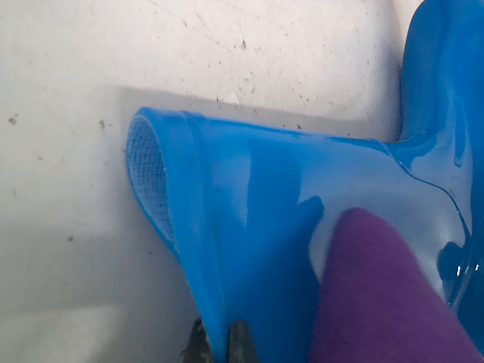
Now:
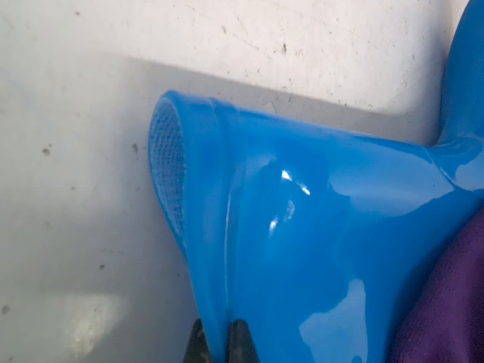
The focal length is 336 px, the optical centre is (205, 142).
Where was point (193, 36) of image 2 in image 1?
[155, 27]
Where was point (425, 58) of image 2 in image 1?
[378, 64]
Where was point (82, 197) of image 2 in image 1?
[49, 168]
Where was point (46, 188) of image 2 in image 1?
[12, 157]
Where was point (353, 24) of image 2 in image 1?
[307, 29]
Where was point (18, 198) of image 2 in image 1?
out of view
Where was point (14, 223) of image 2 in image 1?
out of view
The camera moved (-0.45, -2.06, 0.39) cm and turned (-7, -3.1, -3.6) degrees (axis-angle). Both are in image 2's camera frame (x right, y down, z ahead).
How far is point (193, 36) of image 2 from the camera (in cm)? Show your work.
Match in image 1: (155, 27)
Lens distortion: small, but non-square pixels can throw off triangulation
Estimated depth ≈ 10.9 cm
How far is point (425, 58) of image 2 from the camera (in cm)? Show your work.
Match in image 1: (378, 64)
Lens distortion: small
With the camera's turn undone = (378, 64) rotated by (7, 3.1, 3.6) degrees = (415, 29)
Parallax in y = 29 - 58 = -29 px
Pixels from centre = 29 - 142 = -113 px
Depth = (focal length · move down - pixels from centre · move ahead) / parallax = (336 · (-2.06) - (-113) · 0.39) / (-29) = (-692.16 - (-44.07)) / (-29) = -648.09 / (-29) = 22.3 cm
